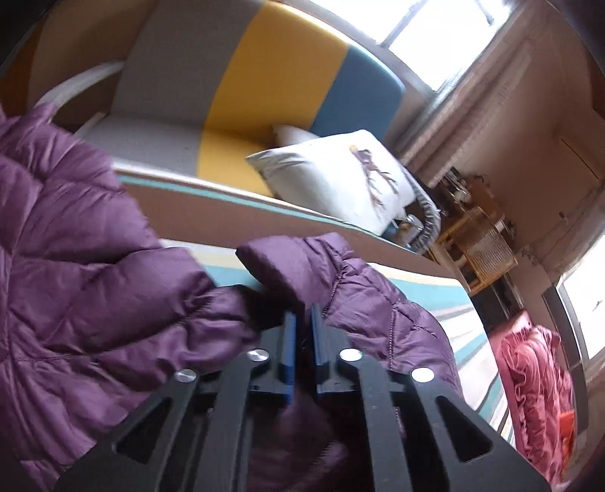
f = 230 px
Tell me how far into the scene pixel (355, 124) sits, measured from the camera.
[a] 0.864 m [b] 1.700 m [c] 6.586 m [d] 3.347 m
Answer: a
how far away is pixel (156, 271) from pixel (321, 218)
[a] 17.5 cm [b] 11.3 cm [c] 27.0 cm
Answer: a
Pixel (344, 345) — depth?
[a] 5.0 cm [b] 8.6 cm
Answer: b
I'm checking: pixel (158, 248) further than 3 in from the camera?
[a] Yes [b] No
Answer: a
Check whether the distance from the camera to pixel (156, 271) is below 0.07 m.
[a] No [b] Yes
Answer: a
